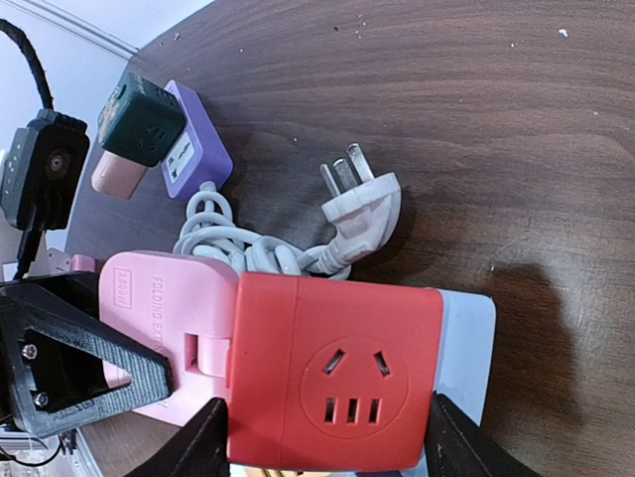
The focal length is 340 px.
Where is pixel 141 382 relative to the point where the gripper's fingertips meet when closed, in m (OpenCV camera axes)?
(-0.065, -0.004, 0.007)

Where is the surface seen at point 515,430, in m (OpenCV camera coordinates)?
(0.083, 0.083, 0.111)

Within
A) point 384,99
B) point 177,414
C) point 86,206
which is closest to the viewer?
point 177,414

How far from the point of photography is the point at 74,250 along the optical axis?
0.504 meters

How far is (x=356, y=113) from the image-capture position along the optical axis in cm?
19.5

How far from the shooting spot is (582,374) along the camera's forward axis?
10.1 centimetres

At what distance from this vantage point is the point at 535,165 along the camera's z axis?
0.130m

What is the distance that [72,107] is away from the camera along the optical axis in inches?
21.69

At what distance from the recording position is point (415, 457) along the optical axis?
0.083 metres

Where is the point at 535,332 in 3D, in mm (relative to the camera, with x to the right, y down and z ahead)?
(89, 40, 118)

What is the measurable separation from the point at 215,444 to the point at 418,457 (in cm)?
5.9

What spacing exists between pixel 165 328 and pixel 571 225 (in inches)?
6.49

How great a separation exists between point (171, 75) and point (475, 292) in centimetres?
44.9

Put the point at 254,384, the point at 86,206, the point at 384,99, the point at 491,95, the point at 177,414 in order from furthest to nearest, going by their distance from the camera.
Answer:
the point at 86,206 → the point at 384,99 → the point at 491,95 → the point at 177,414 → the point at 254,384

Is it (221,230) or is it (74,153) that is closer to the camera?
(74,153)

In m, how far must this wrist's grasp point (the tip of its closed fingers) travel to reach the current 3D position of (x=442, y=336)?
0.043

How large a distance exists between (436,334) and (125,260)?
0.106 m

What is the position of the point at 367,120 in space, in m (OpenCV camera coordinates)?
(0.026, -0.068, 0.189)

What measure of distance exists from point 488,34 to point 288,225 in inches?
6.62

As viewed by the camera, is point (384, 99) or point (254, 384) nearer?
point (254, 384)

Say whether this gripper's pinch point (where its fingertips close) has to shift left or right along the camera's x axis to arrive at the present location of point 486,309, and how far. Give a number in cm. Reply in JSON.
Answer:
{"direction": "right", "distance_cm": 5.5}

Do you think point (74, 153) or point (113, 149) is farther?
point (113, 149)

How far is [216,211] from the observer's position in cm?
24.1

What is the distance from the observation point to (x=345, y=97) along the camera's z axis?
0.663ft

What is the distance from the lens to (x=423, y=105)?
0.170m

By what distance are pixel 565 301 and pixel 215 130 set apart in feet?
0.935

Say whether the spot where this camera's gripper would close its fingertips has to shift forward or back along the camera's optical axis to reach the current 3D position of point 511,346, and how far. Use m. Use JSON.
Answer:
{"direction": "forward", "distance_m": 0.030}
